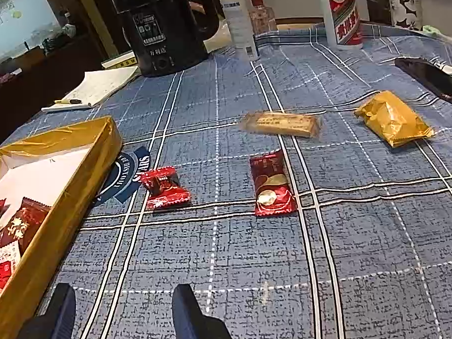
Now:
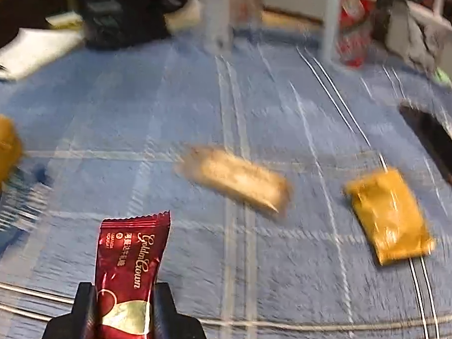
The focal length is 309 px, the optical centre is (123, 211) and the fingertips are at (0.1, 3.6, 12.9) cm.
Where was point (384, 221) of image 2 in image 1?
[387, 121]
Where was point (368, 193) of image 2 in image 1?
[371, 109]
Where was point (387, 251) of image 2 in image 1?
[395, 138]
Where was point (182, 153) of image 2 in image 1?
[240, 119]
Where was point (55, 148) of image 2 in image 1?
[148, 136]
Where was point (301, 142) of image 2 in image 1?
[322, 97]
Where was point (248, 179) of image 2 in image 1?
[289, 121]
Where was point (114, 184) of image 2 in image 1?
[199, 144]
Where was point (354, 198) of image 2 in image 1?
[364, 117]
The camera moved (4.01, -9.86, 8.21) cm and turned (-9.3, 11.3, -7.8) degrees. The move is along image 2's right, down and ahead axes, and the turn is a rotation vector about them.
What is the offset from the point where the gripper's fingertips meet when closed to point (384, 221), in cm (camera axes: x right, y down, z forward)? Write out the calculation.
Same point in image 1: (387, 121)
Lens distortion: too large to triangulate
Depth by eye ≈ 16.0 cm
Right of the camera ≈ 18.4 cm
Down from the camera ≈ 0.7 cm
Offset = (right, down, depth) - fingertips = (18.4, 0.7, 16.0) - (0.1, 3.6, 12.9) = (18.3, -2.9, 3.1) cm
Between the fingers? no
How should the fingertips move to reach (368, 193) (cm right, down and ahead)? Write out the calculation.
Same point in image 1: (371, 109)
Lens distortion: too large to triangulate
Depth by eye ≈ 17.7 cm
Right of the camera ≈ 18.3 cm
Down from the camera ≈ -1.4 cm
Offset = (right, down, depth) - fingertips = (18.3, -1.4, 17.7) - (0.1, 3.6, 12.9) = (18.2, -5.0, 4.8) cm
Between the fingers? no
